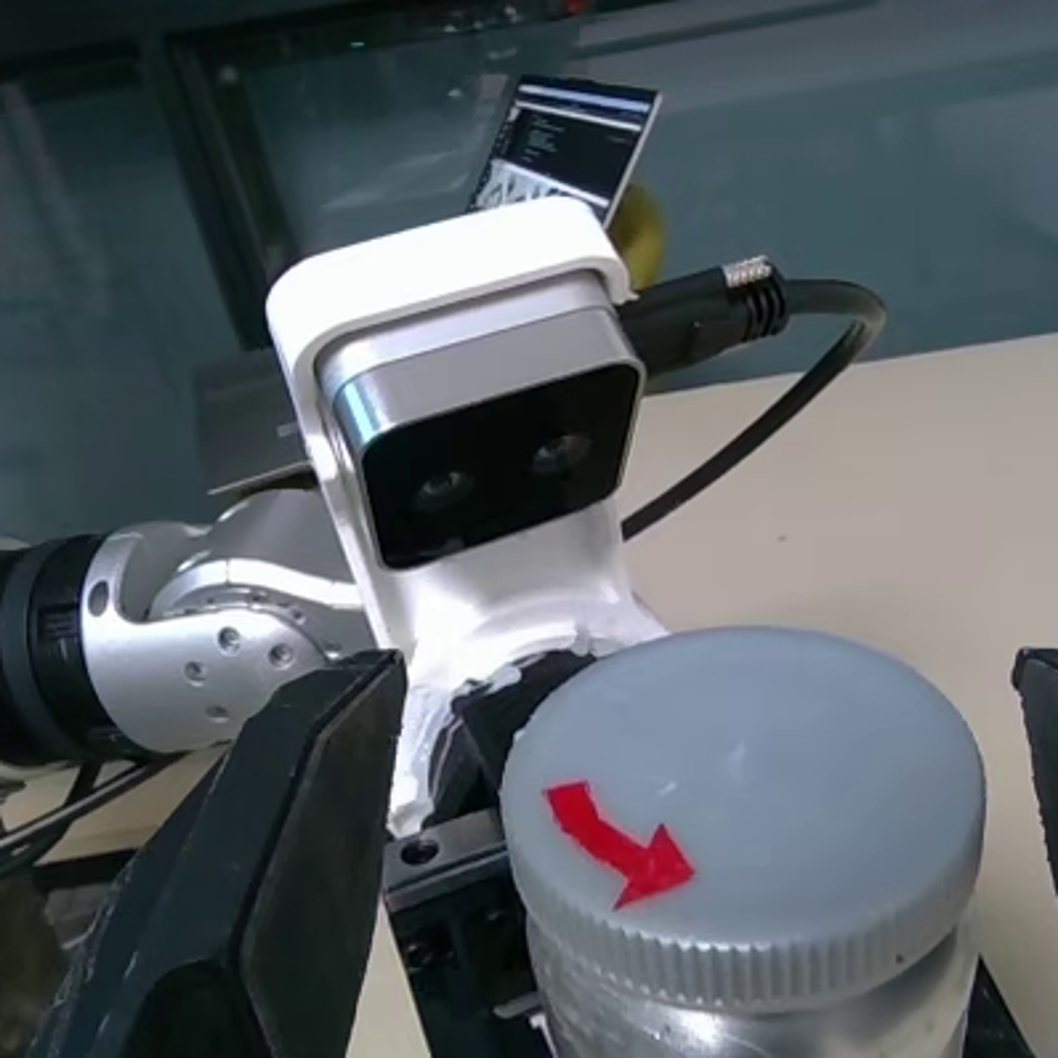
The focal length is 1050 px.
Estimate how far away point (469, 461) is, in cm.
16.4
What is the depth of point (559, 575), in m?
0.201
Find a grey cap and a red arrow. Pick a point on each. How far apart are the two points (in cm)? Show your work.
Grey cap: pixel (745, 806), depth: about 11.1 cm
Red arrow: pixel (652, 867), depth: about 10.5 cm
Gap in the image plane: about 1.1 cm
Depth gap = 11.1 - 10.5 = 0.6 cm
Total distance = sqrt(gap in the image plane^2 + depth gap^2) = sqrt(1.1^2 + 0.6^2) = 1.3 cm
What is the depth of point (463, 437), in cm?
15.9
